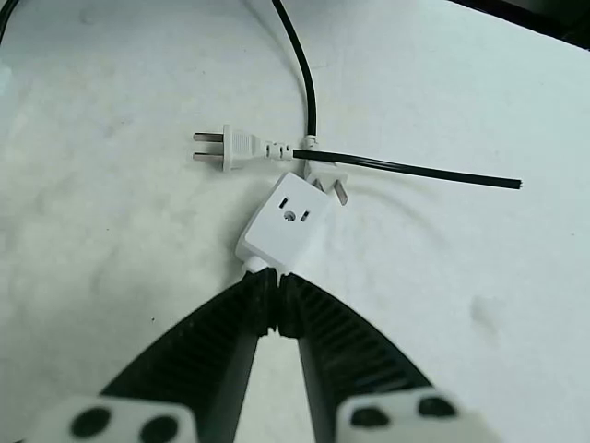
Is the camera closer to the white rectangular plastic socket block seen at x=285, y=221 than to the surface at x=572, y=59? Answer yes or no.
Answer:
Yes.
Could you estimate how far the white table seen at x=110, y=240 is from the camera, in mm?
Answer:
209
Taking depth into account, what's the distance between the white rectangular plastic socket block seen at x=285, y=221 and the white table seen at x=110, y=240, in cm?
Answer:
8.8
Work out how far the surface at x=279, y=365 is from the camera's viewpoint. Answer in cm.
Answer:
20.1
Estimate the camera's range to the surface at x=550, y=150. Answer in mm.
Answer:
345
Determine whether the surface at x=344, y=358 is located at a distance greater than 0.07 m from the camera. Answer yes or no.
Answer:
Yes.
